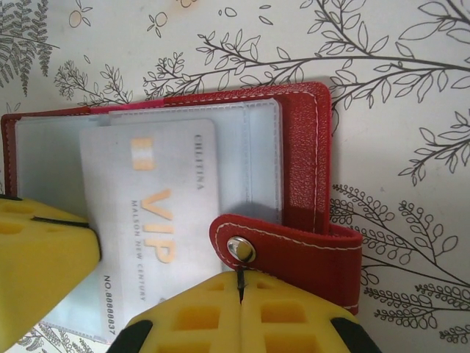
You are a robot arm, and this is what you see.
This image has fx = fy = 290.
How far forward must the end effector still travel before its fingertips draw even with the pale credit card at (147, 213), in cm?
1.7 centimetres or so.

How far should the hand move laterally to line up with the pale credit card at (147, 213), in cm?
Should be 3.3 centimetres left.

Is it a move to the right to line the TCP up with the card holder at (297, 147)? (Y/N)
Y

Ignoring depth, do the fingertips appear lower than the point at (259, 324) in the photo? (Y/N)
N.

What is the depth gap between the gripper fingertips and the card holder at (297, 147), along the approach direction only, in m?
Estimated 0.010 metres.

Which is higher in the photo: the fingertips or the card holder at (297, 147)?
The card holder at (297, 147) is higher in the photo.

